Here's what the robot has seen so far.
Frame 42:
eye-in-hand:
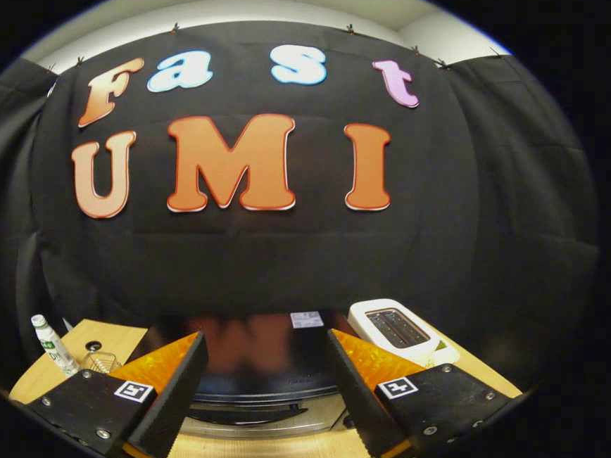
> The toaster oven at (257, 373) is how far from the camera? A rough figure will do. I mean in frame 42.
Approx. 19cm.
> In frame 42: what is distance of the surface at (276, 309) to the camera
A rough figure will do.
Approx. 64cm.
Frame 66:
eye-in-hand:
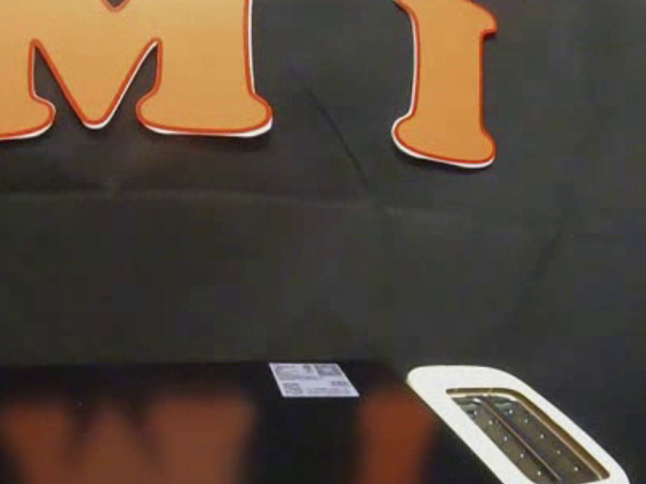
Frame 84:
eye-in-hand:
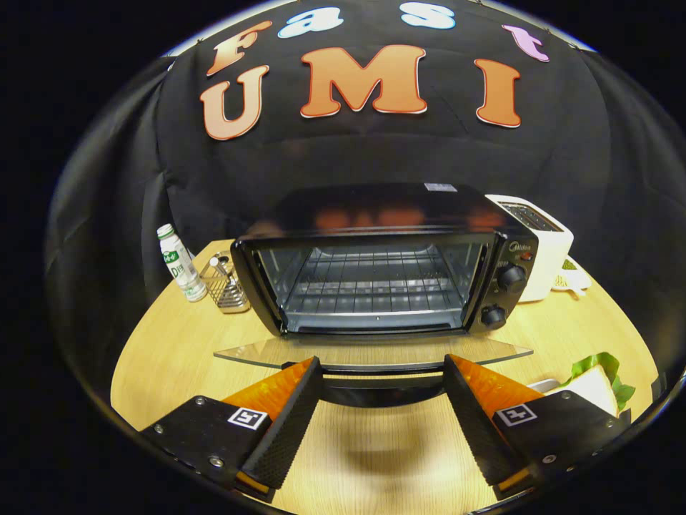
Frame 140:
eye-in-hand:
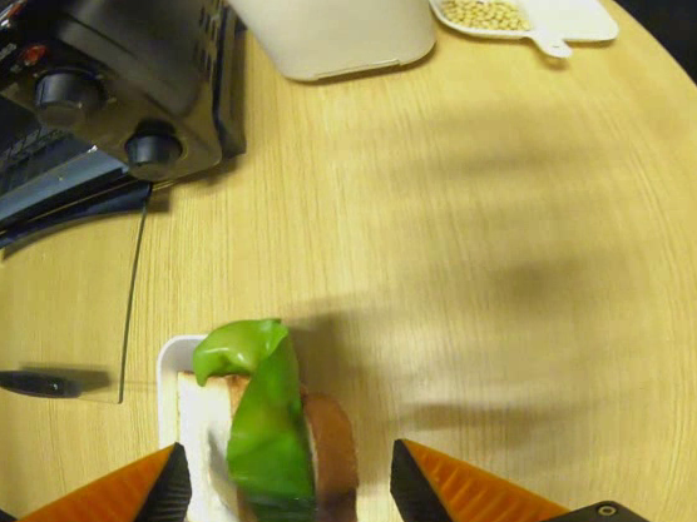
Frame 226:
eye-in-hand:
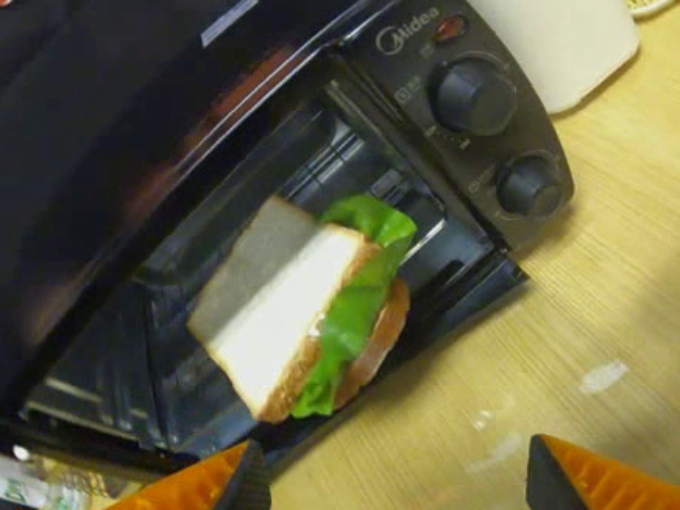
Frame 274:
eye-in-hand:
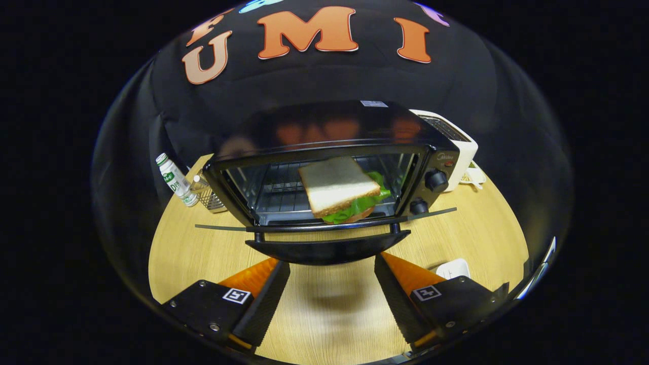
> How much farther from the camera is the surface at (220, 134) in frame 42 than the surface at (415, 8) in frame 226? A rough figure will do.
39cm.
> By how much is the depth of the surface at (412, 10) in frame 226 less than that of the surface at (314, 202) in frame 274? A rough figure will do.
5cm.
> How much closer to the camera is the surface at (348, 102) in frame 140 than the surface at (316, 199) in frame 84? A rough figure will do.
4cm.
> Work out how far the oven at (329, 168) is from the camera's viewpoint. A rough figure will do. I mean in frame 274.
Approx. 26cm.
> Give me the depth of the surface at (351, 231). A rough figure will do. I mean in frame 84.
Approx. 21cm.
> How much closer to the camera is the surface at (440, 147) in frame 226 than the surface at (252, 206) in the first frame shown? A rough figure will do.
38cm.
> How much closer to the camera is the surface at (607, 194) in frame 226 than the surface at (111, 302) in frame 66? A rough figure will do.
27cm.
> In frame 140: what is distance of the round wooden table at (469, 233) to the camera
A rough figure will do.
Approx. 23cm.
